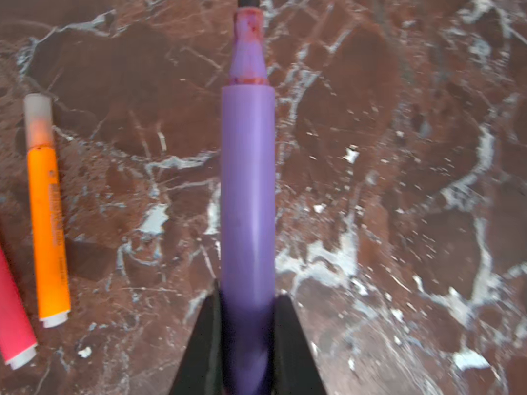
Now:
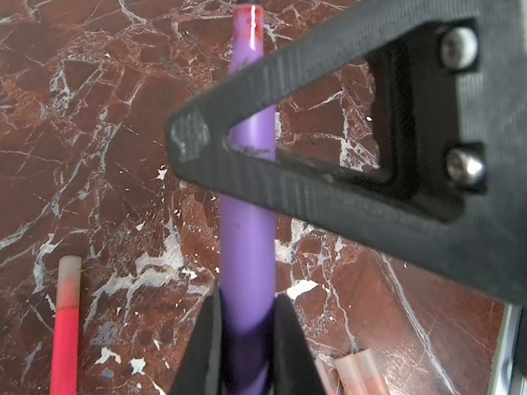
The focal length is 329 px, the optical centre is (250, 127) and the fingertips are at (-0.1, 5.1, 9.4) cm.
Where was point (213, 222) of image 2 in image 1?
[394, 239]
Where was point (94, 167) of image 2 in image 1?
[284, 114]
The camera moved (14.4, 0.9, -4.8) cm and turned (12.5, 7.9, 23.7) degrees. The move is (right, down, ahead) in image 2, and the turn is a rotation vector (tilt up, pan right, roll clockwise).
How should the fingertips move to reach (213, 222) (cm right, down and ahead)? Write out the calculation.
Match in image 1: (394, 239)
Lens distortion: small
Without the rotation = (394, 239) rotated by (-12.5, -7.9, -23.7) degrees = (400, 252)
Shift in x = 400 − 213 = 187 px
Pixels from centre = 400 − 250 = 150 px
Depth = (focal length × move right − pixels from centre × move ahead) / shift = (329 × 14.4 − 150 × (-4.8)) / 187 = (4737.6 − (-720)) / 187 = 5457.6 / 187 = 29.2 cm
Right of the camera ≈ -3.2 cm
Down from the camera ≈ 7.9 cm
Offset = (right, down, depth) − fingertips = (-3.2, 7.9, 29.2) − (-0.1, 5.1, 9.4) = (-3.1, 2.8, 19.8) cm
Between the fingers? no
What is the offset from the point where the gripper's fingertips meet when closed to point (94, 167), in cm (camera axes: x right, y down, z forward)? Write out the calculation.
Match in image 1: (284, 114)
Lens distortion: small
Without the rotation = (284, 114) rotated by (-12.5, -7.9, -23.7) degrees = (246, 181)
Shift in x = 246 − 94 = 152 px
Pixels from centre = 246 − 250 = -4 px
Depth = (focal length × move right − pixels from centre × move ahead) / shift = (329 × 14.4 − (-4) × (-4.8)) / 152 = (4737.6 − 19.2) / 152 = 4718.4 / 152 = 31.0 cm
Right of the camera ≈ -14.7 cm
Down from the camera ≈ 3.5 cm
Offset = (right, down, depth) − fingertips = (-14.7, 3.5, 31.0) − (-0.1, 5.1, 9.4) = (-14.6, -1.6, 21.6) cm
Between the fingers? no
